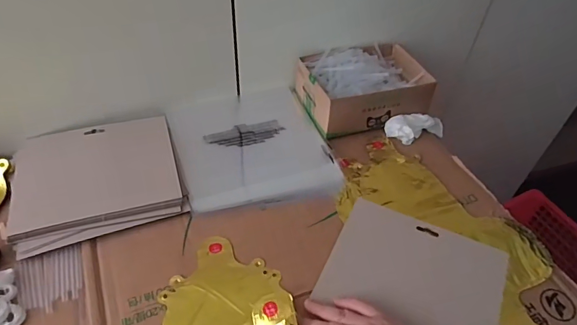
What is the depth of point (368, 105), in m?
0.61
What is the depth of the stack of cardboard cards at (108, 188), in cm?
52.7
